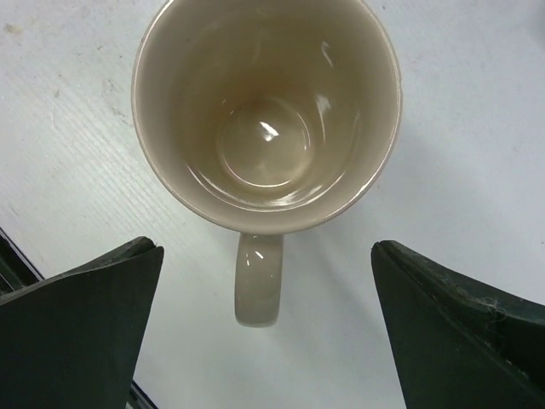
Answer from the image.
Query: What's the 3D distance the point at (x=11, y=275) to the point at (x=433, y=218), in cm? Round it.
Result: Going straight from the point at (x=11, y=275) to the point at (x=433, y=218) covers 31 cm.
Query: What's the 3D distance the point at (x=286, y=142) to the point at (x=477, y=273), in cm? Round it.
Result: Going straight from the point at (x=286, y=142) to the point at (x=477, y=273) covers 18 cm.
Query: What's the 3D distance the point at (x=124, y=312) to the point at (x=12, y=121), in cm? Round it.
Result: Going straight from the point at (x=124, y=312) to the point at (x=12, y=121) covers 22 cm.
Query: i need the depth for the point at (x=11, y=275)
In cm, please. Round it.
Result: The distance from the camera to the point at (x=11, y=275) is 26 cm.
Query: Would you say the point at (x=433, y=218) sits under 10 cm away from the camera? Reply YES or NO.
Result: NO
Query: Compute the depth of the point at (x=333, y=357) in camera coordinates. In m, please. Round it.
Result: The point at (x=333, y=357) lies at roughly 0.27 m from the camera.
